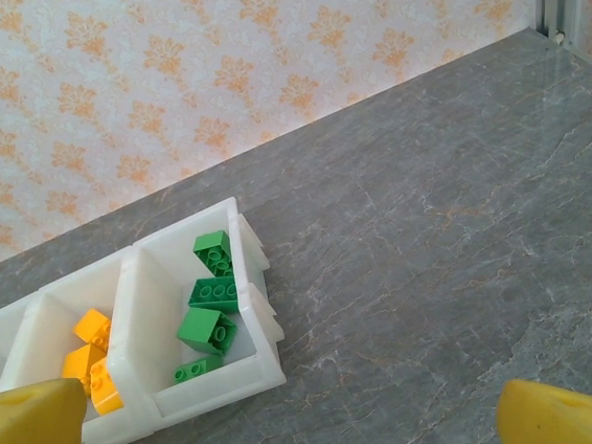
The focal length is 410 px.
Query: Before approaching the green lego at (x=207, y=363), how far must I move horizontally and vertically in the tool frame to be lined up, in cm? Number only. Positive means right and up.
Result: [-7.4, -17.4]
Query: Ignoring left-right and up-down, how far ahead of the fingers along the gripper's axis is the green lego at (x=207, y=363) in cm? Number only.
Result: 20.5
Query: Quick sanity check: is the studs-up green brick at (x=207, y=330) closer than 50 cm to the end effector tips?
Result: yep
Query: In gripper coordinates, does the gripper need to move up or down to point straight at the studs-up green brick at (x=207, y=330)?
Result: down
